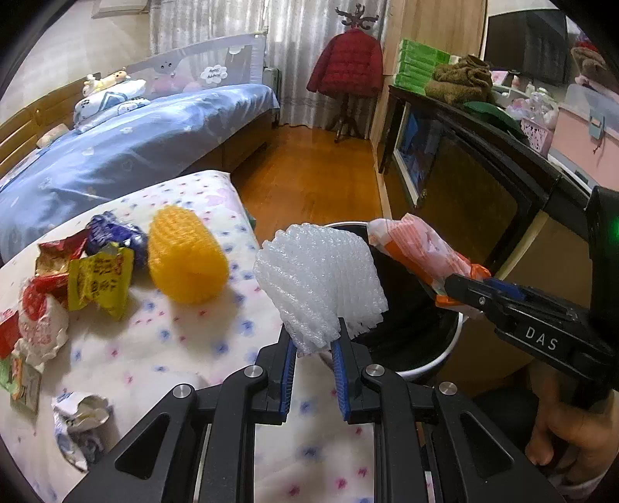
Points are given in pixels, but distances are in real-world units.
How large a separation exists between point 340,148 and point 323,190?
0.789 meters

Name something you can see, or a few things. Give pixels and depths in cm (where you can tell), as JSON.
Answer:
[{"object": "yellow foam net", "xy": [185, 263]}, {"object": "dark cabinet", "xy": [484, 186], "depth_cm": 31.0}, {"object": "white foam net", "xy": [321, 290]}, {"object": "crushed white wrapper", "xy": [79, 422]}, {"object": "spotted bedspread", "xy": [185, 348], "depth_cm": 15.2}]

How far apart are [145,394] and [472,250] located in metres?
0.464

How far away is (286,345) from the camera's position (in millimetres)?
93

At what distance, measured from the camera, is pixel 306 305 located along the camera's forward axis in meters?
0.104

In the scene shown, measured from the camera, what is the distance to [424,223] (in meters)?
0.180

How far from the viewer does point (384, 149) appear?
1127mm

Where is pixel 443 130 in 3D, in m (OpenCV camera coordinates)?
(0.319, -0.331, 0.457)

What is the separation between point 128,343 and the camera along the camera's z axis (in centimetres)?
14.3

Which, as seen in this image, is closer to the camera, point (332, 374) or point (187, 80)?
point (332, 374)

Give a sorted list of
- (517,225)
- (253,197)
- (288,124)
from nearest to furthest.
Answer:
1. (517,225)
2. (253,197)
3. (288,124)

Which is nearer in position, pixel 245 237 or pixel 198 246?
pixel 198 246

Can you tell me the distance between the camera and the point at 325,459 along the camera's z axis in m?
0.112

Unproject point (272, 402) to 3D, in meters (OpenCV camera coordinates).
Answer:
(-0.013, 0.044, 0.067)

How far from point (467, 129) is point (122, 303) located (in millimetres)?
594

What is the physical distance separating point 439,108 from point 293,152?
4.473 ft

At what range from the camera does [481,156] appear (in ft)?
1.020

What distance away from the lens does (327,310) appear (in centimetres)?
10.4
